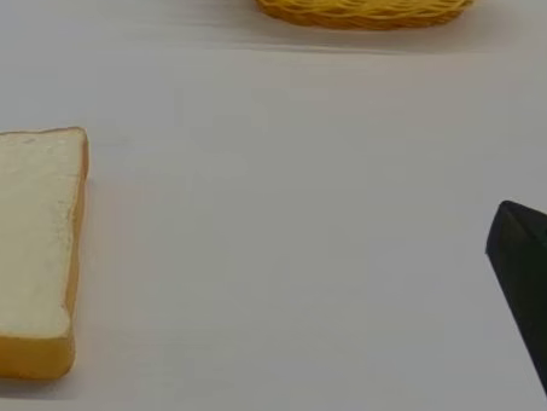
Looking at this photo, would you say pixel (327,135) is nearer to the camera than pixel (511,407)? no
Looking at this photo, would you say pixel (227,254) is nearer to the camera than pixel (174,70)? yes
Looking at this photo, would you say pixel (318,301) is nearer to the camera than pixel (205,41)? yes
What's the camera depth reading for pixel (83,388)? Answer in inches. 8.7 inches
